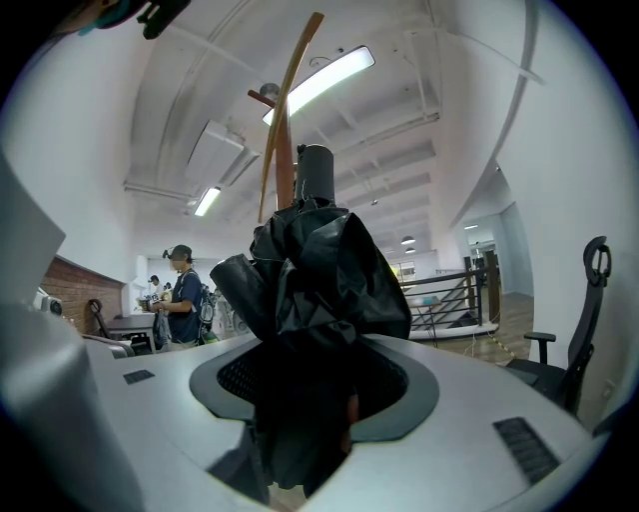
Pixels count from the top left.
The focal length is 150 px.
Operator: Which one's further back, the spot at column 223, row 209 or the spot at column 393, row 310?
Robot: the spot at column 223, row 209
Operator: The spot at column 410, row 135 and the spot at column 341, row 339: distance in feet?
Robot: about 11.4ft
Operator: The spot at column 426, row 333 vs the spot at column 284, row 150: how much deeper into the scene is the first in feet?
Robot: about 6.3ft
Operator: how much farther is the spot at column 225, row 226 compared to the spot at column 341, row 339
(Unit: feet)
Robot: about 13.0ft
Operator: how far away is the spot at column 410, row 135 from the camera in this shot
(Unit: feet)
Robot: about 6.8ft
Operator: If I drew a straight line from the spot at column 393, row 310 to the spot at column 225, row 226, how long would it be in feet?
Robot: about 16.2ft
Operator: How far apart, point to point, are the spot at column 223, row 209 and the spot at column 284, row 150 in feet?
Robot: about 14.0ft
